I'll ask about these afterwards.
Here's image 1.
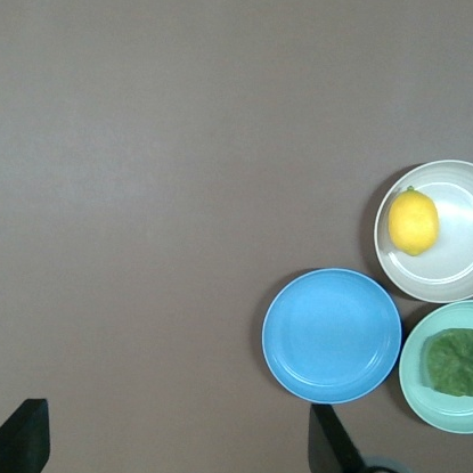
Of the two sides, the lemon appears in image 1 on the right.
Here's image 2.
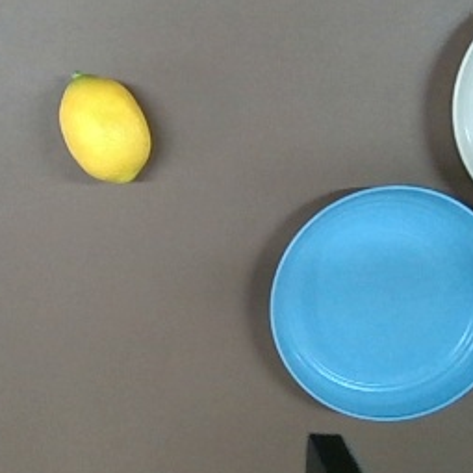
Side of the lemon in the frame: left.
